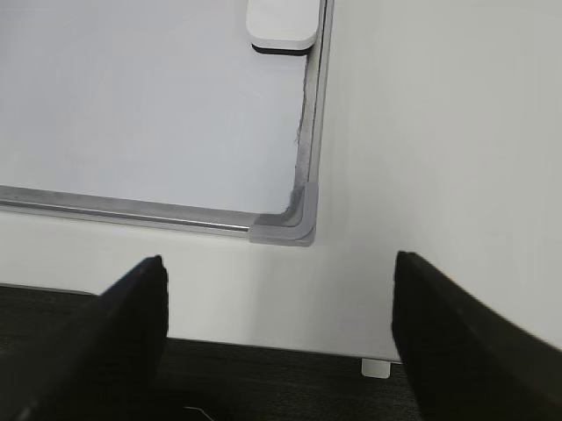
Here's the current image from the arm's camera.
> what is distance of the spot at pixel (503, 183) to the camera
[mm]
It's 326 millimeters away.
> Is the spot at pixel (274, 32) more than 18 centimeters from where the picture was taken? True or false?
true
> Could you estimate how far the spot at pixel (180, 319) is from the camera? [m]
Looks like 0.294 meters.
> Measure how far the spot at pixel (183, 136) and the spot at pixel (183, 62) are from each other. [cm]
Just about 7.5 centimeters.
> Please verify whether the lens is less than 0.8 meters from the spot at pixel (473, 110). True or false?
true
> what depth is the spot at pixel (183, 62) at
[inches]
The spot at pixel (183, 62) sits about 14.8 inches away.
